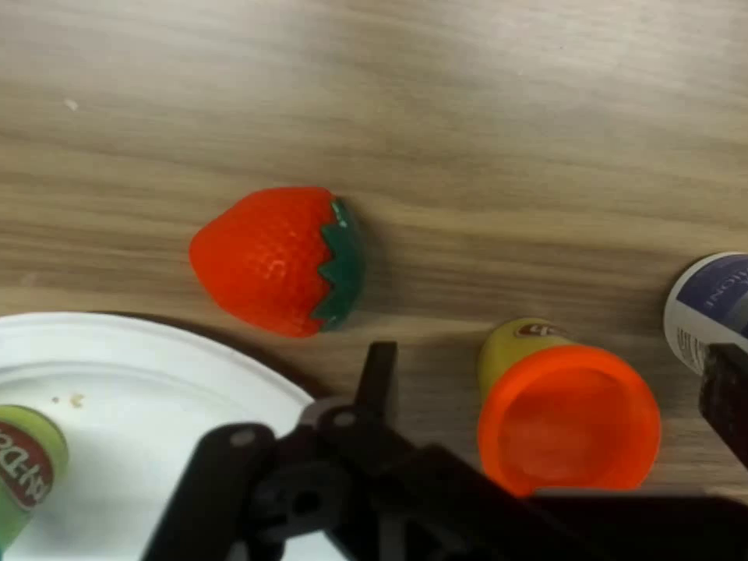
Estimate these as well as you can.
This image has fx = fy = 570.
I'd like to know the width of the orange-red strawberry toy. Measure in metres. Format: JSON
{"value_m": 0.047}
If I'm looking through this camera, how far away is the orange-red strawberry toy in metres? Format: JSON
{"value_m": 0.153}
